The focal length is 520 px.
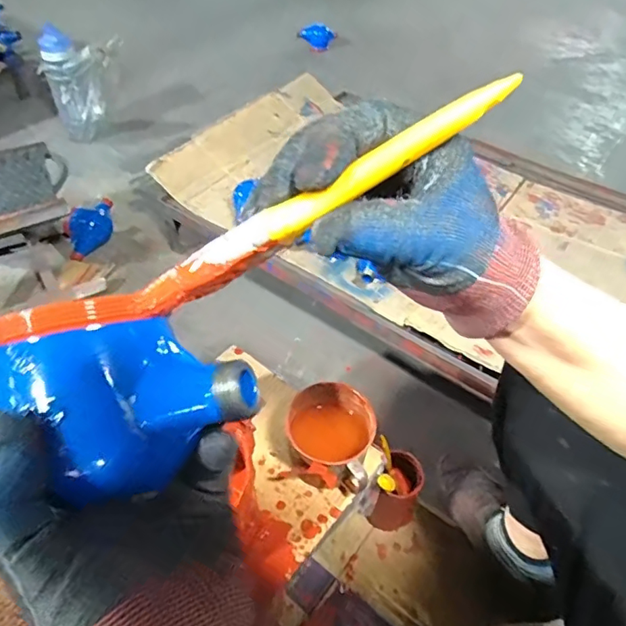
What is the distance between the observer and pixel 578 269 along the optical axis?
3.516ft

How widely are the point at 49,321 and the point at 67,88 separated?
1.510m

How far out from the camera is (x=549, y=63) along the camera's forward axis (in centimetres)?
226.8

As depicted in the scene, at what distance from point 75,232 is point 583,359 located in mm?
1165

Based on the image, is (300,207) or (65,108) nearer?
(300,207)

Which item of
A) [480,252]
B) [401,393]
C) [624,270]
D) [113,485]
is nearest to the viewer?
[113,485]

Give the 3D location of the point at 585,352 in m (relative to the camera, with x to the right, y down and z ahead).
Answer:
(0.159, 0.023, 0.301)

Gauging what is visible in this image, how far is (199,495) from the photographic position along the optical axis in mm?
244

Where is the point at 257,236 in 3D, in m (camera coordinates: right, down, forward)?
(-0.022, -0.031, 0.209)

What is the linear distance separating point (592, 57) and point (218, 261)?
102.81 inches

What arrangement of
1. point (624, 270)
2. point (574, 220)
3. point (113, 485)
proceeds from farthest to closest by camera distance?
point (574, 220) > point (624, 270) > point (113, 485)

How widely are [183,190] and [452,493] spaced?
83.4cm

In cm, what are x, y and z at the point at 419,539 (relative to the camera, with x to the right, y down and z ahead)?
(15.8, 33.6, 76.7)

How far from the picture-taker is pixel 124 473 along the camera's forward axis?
0.207m

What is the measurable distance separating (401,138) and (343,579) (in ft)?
2.238

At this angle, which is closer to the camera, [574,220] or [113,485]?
[113,485]

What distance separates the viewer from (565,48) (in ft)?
7.415

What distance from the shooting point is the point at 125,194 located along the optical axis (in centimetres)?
140.3

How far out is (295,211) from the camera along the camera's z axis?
0.211m

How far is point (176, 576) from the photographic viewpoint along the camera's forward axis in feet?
0.671

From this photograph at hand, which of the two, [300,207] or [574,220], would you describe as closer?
[300,207]

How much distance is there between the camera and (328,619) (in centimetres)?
68.8

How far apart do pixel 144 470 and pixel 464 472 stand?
0.709 meters
